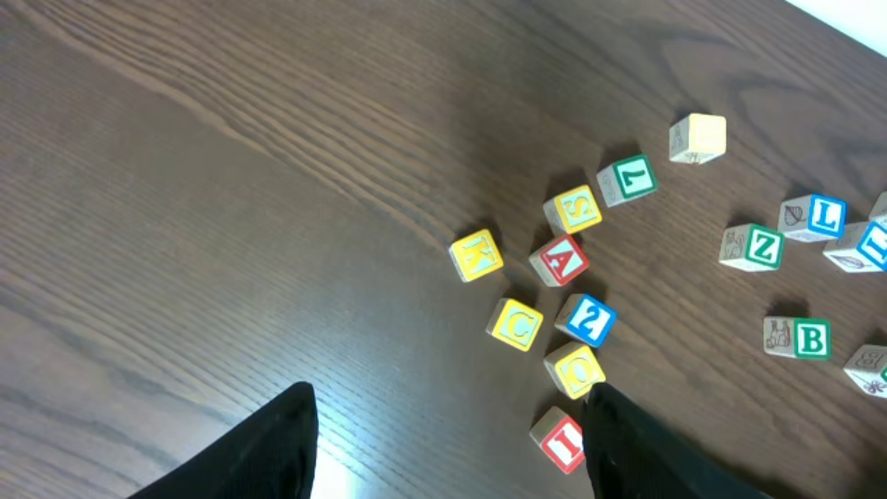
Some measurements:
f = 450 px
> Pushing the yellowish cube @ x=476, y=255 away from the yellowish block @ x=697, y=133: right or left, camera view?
left
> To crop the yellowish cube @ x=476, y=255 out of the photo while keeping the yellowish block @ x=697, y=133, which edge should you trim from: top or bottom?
bottom
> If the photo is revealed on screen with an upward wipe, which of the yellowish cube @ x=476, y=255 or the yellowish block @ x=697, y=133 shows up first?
the yellowish cube
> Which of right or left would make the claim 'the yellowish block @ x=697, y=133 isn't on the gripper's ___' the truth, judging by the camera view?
left
